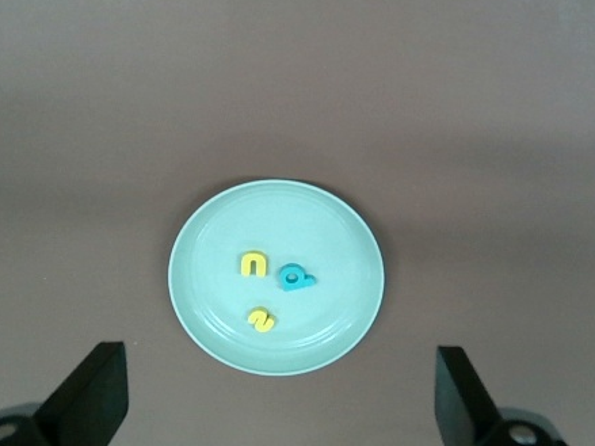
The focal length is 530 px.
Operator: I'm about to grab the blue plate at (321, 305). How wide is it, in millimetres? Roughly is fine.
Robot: 197 mm.
